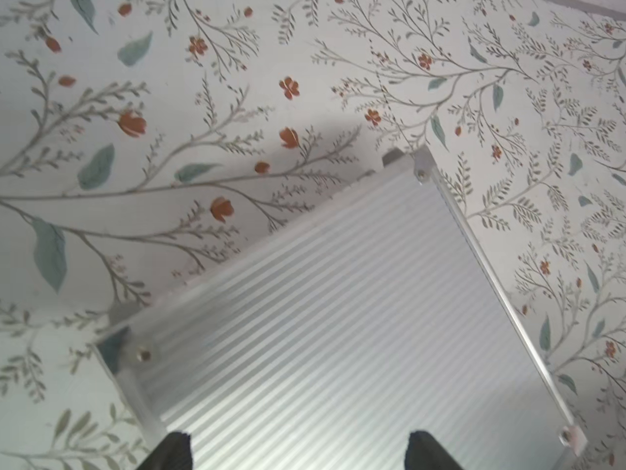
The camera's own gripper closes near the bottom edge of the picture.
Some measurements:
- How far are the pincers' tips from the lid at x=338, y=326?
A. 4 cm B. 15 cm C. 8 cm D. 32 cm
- C
